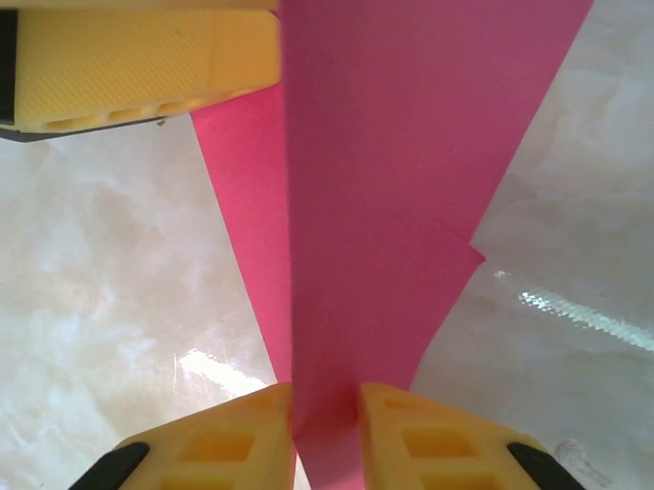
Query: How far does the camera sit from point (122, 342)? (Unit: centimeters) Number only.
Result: 13.4
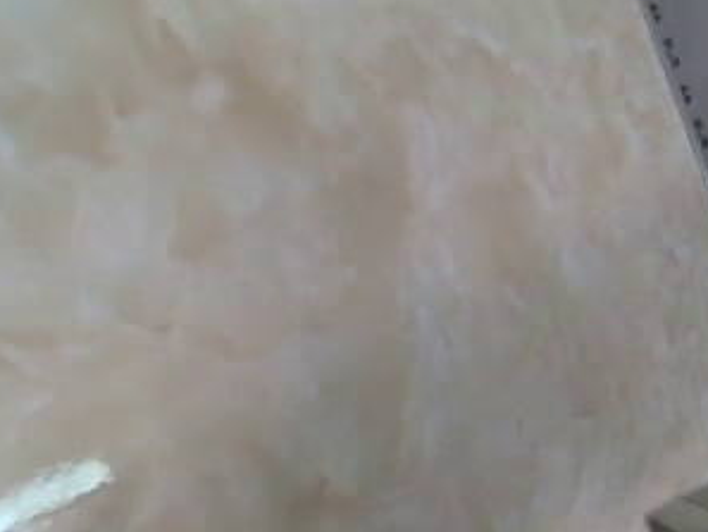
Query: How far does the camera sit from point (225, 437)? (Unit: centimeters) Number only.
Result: 27.1
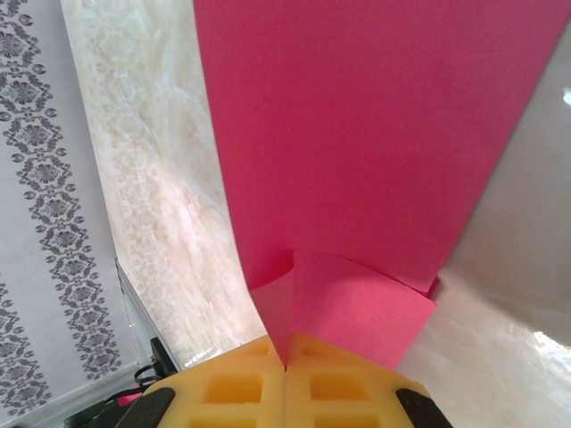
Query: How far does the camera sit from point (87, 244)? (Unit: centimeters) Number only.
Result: 60.4
